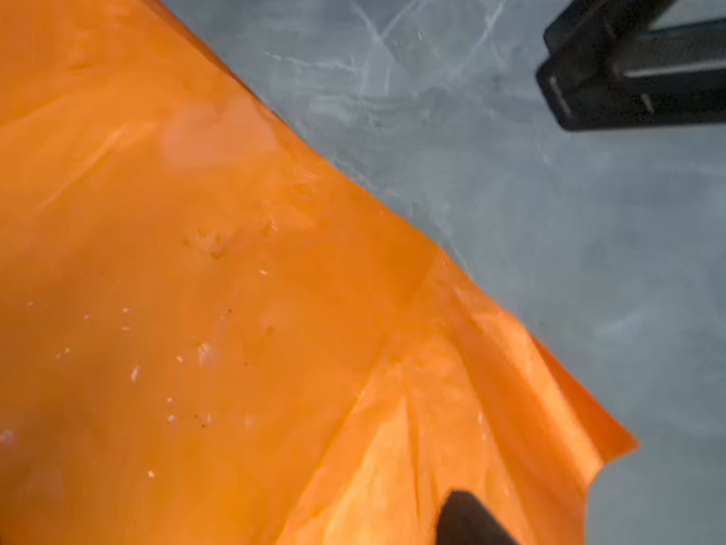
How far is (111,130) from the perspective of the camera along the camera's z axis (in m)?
0.176

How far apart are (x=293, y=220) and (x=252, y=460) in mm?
65

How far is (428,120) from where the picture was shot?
0.317m

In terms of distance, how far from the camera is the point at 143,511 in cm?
16.7

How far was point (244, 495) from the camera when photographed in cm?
17.6

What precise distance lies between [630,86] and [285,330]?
0.104m

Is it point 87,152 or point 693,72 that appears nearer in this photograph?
point 693,72

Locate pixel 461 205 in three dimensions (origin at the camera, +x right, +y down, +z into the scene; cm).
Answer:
(4.3, -3.1, 31.4)

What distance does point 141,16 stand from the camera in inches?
7.35

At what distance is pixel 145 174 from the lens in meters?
0.180

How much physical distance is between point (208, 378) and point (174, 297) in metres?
0.023

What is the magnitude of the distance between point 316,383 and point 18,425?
0.081 m

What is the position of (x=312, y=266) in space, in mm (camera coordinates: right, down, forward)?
(-16, -2, 196)

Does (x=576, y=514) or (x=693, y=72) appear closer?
(x=693, y=72)

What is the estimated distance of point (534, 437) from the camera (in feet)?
0.699

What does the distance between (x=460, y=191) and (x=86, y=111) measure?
7.44 inches

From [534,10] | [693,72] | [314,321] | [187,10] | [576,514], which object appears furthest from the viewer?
[534,10]

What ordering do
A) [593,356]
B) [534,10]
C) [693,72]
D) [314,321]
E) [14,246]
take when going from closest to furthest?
[693,72]
[14,246]
[314,321]
[593,356]
[534,10]

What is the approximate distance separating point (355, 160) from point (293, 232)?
0.362 feet

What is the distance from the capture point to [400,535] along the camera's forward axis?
0.189 metres

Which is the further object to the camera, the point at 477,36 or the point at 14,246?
the point at 477,36

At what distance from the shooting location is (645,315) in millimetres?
338

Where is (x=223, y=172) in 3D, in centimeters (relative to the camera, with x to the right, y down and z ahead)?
(-4.3, -2.8, 19.1)
